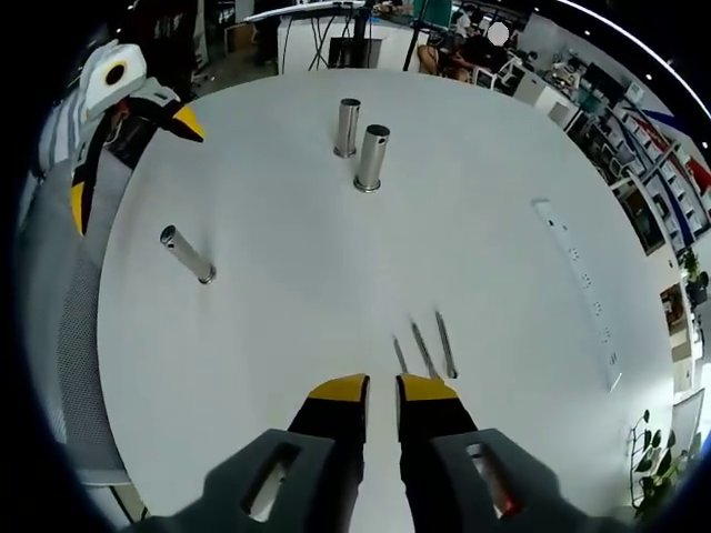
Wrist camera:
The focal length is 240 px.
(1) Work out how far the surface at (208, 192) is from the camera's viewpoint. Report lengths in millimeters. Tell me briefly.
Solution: Roughly 191 mm.
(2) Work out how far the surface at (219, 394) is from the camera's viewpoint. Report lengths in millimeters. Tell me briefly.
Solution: Roughly 123 mm.
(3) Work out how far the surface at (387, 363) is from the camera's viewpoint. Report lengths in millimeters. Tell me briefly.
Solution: Roughly 152 mm.
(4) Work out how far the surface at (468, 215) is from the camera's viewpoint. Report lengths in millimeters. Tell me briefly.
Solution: Roughly 220 mm.
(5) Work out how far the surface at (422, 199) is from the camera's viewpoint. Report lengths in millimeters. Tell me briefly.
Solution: Roughly 219 mm.
